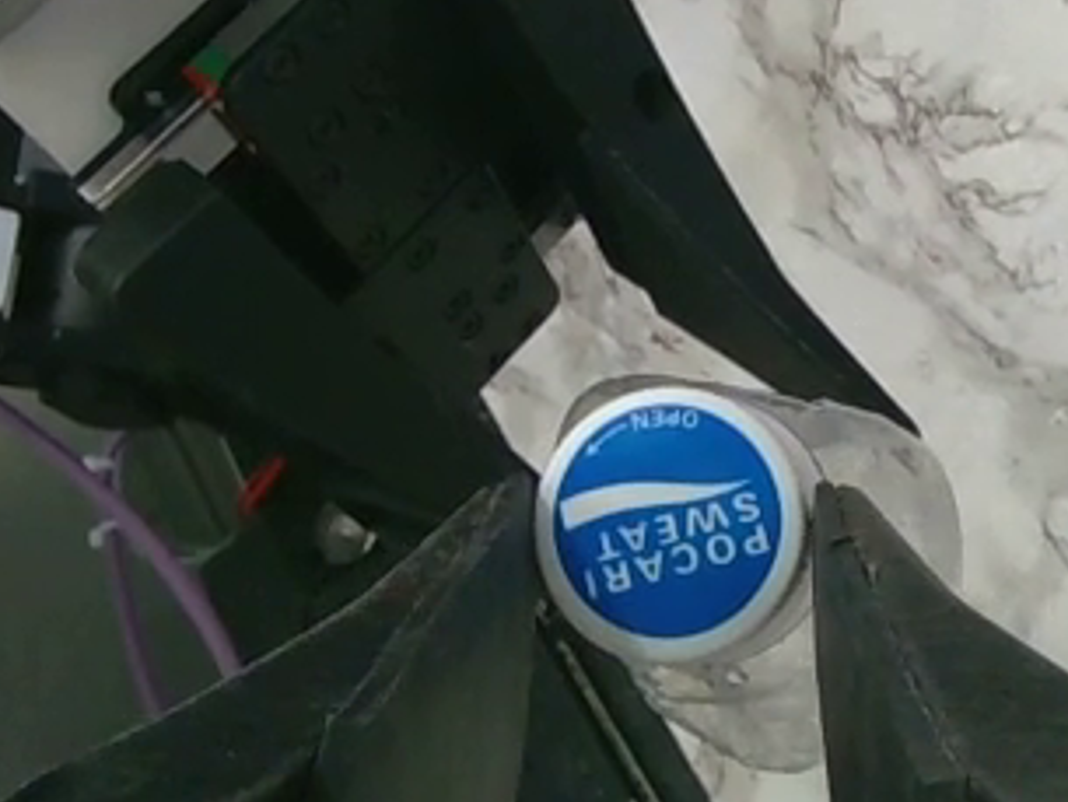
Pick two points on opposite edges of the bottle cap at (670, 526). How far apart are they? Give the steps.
Actual size: about 2.8 cm
Opposite edges: (670, 386), (670, 663)
Apparent size = 663 - 386 = 277 px
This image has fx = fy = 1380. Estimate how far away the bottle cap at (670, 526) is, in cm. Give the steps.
Depth = focal length * actual size / apparent size = 1380 * 2.8 / 277 = 13.9 cm
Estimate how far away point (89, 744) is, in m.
0.59
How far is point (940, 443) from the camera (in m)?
0.47
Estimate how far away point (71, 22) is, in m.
0.18
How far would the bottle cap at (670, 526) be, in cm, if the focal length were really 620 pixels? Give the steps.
Depth = focal length * actual size / apparent size = 620 * 2.8 / 277 = 6.3 cm
